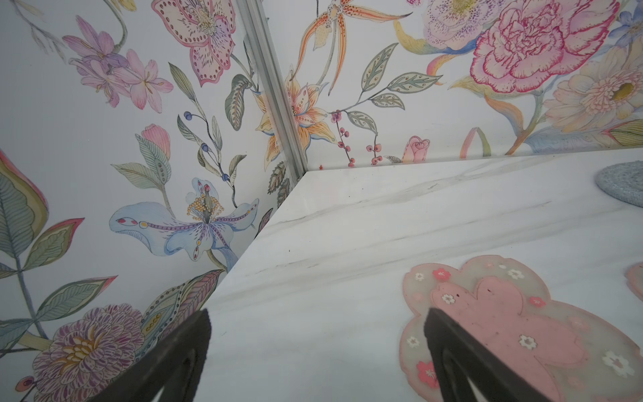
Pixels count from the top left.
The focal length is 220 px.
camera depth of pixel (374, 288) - 241 mm.
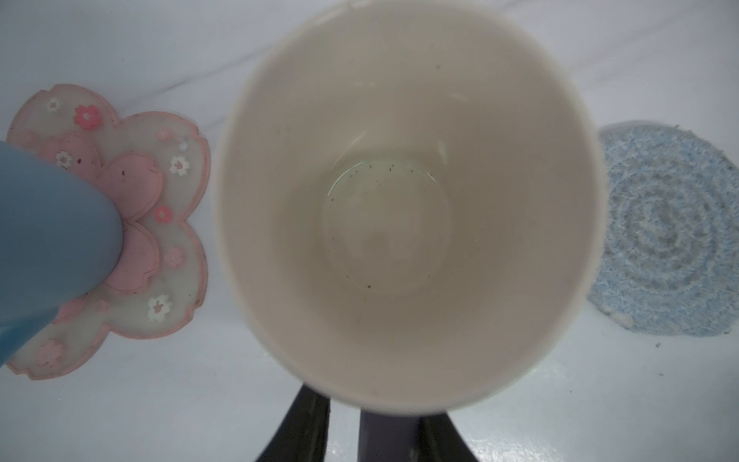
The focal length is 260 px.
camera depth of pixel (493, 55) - 62 mm.
